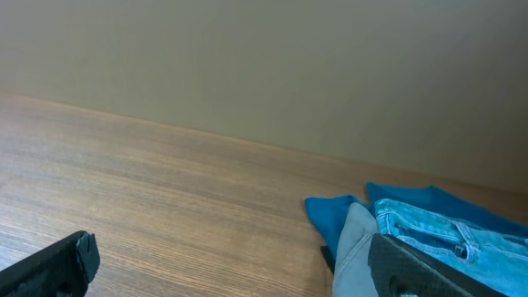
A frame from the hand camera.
> I'm aiming for the jeans at (486, 253): left or right from here?
Right.
> How far do you have to raise or lower the gripper, in its own frame, to point straight at the jeans at (486, 253)?
19.4 centimeters down.
> What is the remaining forward travel for the fingers to reach the jeans at (486, 253)?
Around 18.6 centimeters.
